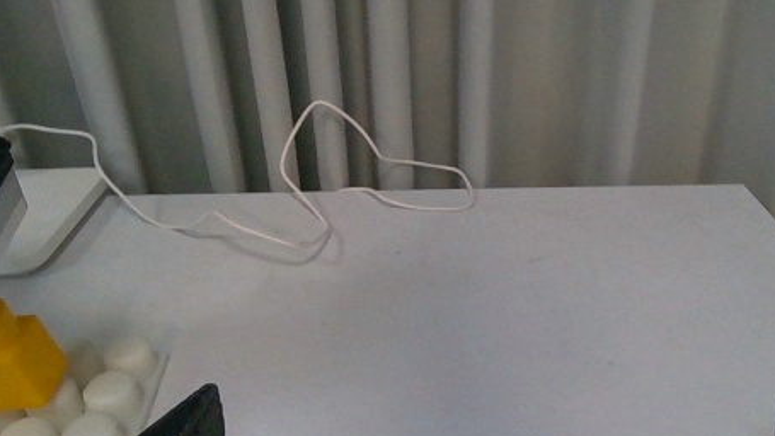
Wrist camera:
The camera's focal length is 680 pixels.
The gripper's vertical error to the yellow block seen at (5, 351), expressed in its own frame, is 13.1 centimetres down.
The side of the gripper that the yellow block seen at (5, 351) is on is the left.
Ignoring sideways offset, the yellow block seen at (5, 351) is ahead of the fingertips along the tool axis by 17.4 centimetres.
